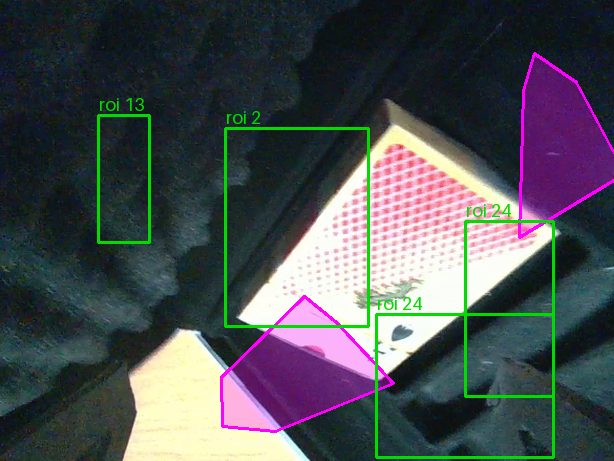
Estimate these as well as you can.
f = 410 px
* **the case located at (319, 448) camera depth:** 189mm
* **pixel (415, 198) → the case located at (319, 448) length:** 133mm
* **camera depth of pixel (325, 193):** 133mm
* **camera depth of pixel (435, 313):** 142mm
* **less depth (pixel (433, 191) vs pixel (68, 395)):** pixel (68, 395)
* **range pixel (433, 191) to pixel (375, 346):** 66mm
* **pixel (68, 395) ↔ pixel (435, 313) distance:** 112mm
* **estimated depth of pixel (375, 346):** 154mm
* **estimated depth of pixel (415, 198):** 121mm
